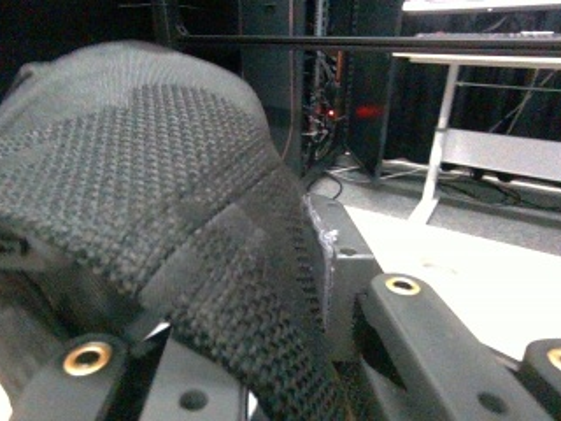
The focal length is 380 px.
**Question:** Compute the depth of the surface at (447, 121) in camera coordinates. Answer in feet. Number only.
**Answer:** 5.3

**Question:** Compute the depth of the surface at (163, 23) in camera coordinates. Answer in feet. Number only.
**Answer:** 4.5

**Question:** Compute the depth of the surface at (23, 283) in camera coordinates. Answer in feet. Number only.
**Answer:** 0.5

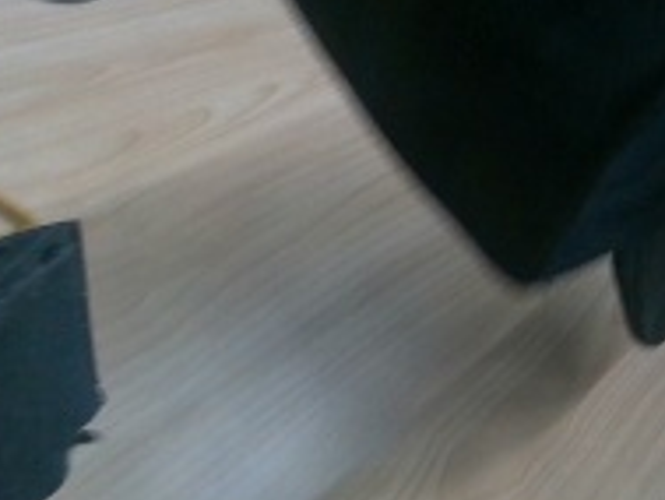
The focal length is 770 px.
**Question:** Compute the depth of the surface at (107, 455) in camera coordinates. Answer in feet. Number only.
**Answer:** 0.8

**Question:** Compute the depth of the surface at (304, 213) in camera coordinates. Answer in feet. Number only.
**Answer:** 1.1

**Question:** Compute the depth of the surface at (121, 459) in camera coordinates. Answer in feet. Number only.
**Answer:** 0.8

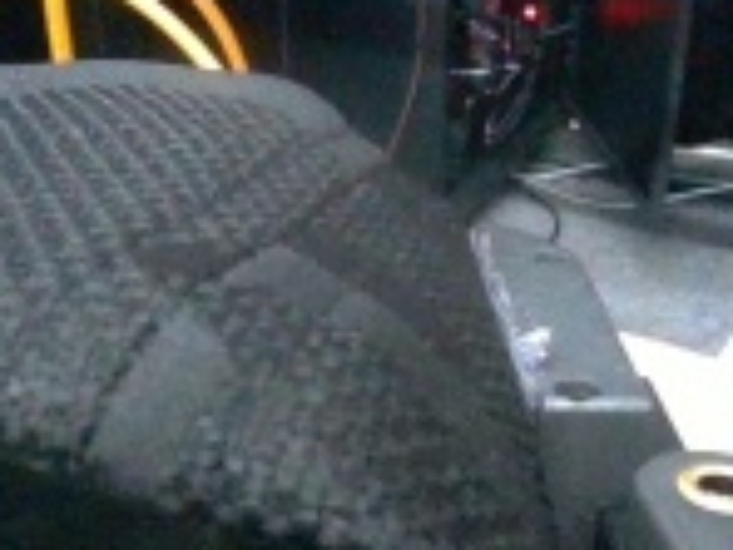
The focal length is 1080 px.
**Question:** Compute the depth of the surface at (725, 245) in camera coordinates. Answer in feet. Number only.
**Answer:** 6.4

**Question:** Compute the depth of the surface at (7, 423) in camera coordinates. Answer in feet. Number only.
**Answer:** 0.2

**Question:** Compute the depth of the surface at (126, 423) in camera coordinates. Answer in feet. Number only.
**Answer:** 0.2

